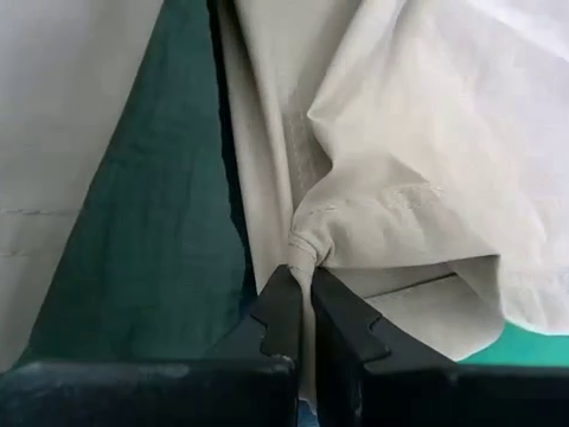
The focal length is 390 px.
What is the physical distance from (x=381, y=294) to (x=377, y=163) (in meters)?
0.05

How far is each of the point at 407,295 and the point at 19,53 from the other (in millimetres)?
148

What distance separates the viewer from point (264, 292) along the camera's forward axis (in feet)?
0.28

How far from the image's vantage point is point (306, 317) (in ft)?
0.29

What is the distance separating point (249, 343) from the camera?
63 mm

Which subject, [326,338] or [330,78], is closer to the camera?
[326,338]

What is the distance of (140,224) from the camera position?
0.12 m

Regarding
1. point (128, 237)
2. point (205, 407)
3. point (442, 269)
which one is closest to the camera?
point (205, 407)

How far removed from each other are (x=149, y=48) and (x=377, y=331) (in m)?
0.11

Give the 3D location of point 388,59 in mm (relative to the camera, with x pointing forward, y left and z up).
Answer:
(155, -40, 60)

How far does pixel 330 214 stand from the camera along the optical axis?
0.384 ft

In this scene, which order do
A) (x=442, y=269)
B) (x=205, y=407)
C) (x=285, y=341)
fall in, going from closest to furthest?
1. (x=205, y=407)
2. (x=285, y=341)
3. (x=442, y=269)

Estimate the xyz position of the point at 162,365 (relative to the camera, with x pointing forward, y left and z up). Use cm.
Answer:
(3.4, 1.1, -1.4)

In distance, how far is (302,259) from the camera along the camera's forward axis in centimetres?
10.3

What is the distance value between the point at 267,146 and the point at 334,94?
0.109 ft

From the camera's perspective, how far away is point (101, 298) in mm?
108

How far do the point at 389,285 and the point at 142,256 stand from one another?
0.279 feet

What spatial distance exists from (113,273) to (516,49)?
8.07 inches

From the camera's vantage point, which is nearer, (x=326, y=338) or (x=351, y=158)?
(x=326, y=338)

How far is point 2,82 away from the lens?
0.10m

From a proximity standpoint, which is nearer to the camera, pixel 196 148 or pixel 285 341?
pixel 285 341

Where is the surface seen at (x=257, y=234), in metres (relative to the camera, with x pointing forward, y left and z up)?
(0.117, 0.008, -0.006)

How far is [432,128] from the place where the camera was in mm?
158
